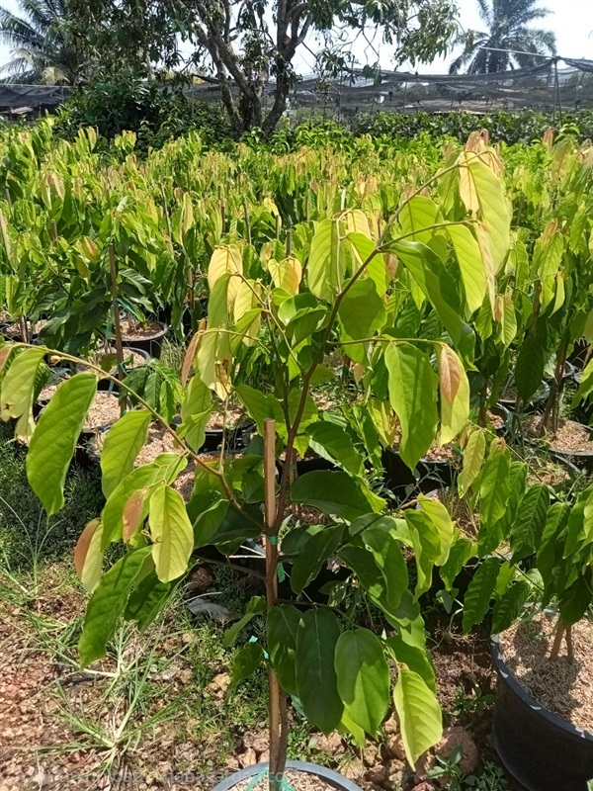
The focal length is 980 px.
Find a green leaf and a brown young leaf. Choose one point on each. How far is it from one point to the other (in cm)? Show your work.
Green leaf: at (58, 439), depth: about 183.6 cm
Brown young leaf: at (84, 545), depth: about 193.2 cm
Gap in the image plane: about 21.5 cm
Depth gap = 193.2 - 183.6 = 9.6 cm
Straight-line distance = sqrt(gap in the image plane^2 + depth gap^2) = sqrt(21.5^2 + 9.6^2) = 23.5 cm
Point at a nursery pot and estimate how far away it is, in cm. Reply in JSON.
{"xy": [231, 440], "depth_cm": 347.9}
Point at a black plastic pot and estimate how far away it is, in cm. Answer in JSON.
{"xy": [421, 476], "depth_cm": 344.2}
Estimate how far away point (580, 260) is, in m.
3.266
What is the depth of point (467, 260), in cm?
185.7
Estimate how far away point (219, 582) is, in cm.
320.5
